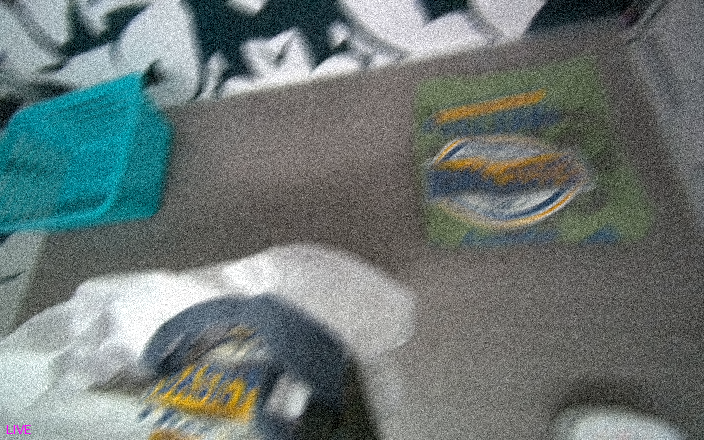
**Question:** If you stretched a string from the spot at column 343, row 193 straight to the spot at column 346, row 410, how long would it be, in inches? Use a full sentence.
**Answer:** Between the spot at column 343, row 193 and the spot at column 346, row 410, the distance is 13.6 inches.

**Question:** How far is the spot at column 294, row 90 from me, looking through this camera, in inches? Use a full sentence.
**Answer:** From the lens, the spot at column 294, row 90 is about 19.8 inches away.

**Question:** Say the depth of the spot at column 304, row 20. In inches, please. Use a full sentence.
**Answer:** Judging by eye, the spot at column 304, row 20 is 16.6 inches from the camera.

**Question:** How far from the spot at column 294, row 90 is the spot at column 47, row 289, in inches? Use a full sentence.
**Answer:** A straight line from the spot at column 47, row 289 to the spot at column 294, row 90 would be 25.5 inches long.

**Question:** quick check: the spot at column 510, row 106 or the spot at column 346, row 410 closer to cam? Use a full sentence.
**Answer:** Of the spot at column 510, row 106 and the spot at column 346, row 410, the camera is closer to the spot at column 346, row 410.

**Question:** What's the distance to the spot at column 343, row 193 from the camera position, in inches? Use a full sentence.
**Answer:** Measured from the camera, the spot at column 343, row 193 is 15.8 inches away.

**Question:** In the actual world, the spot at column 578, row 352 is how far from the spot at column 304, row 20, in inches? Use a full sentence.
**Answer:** As the crow flies, the spot at column 578, row 352 to the spot at column 304, row 20 is 22.8 inches.

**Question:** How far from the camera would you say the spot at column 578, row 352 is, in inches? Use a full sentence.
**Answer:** The spot at column 578, row 352 has a depth from the camera of 10.7 inches.

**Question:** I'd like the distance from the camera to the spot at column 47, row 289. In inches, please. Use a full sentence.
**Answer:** The estimated depth of the spot at column 47, row 289 from the camera is 20.3 inches.

